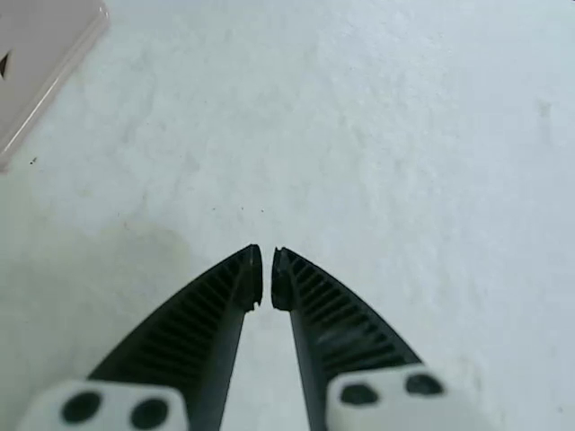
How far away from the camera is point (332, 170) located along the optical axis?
0.24 m

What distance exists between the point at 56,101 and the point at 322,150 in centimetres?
14.4

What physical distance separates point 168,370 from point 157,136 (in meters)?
0.15

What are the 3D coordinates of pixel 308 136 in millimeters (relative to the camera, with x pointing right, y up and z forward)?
(16, 43, 242)

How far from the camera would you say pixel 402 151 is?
25.7 cm

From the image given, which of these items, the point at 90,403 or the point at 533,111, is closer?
the point at 90,403

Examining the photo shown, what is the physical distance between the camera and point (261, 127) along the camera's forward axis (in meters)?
0.24

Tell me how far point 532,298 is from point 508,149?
10.7 centimetres

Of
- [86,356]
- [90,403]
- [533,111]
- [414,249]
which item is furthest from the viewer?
[533,111]

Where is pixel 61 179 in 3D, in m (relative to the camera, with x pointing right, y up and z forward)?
(-0.103, 0.014, 0.192)

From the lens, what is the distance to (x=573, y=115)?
323 mm

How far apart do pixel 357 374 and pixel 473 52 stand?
32.2cm

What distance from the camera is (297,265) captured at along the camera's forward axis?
0.13 m

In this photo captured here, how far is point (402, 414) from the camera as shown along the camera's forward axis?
73mm

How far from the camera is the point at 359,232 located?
8.76 inches

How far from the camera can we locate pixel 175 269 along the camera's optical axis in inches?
7.36

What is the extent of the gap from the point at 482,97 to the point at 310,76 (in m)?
0.13

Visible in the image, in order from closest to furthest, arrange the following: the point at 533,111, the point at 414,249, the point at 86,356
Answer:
the point at 86,356 < the point at 414,249 < the point at 533,111

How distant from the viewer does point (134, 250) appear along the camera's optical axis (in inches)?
7.31

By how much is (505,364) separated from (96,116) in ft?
0.81

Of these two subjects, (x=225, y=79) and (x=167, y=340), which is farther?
(x=225, y=79)

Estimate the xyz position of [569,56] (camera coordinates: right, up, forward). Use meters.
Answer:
(0.257, 0.138, 0.365)

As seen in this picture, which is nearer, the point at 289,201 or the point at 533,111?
the point at 289,201
